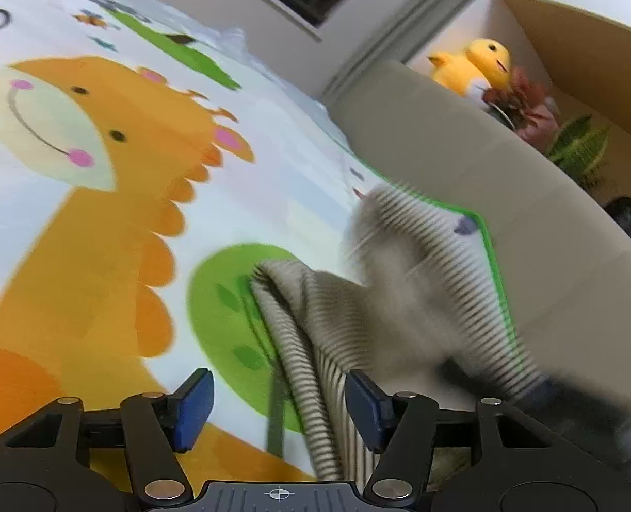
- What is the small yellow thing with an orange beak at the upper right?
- A toy duck or chick.
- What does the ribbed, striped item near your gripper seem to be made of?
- It seems to be made of soft knitted fabric.
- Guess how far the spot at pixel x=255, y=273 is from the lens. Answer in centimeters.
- 25.4 centimetres
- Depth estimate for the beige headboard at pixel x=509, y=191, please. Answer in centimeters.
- 66.7 centimetres
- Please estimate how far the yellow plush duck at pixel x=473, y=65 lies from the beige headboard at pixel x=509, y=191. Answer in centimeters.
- 74.3 centimetres
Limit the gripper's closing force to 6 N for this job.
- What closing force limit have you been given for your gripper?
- My gripper's closing force is limited to 6 N.
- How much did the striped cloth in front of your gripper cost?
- I can't tell its price.
